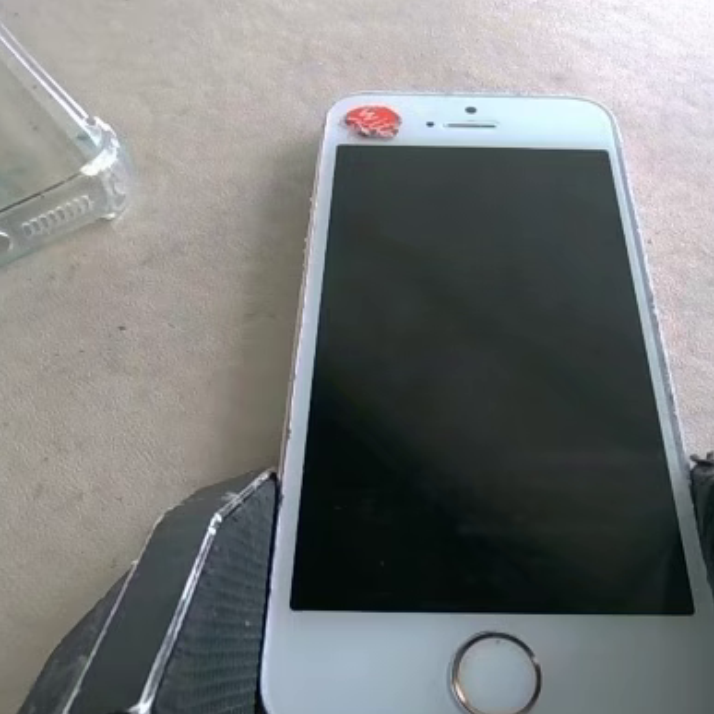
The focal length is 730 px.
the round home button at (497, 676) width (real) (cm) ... 1.0
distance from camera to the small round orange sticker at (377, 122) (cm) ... 13.5
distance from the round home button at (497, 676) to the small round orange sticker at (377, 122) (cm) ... 10.2
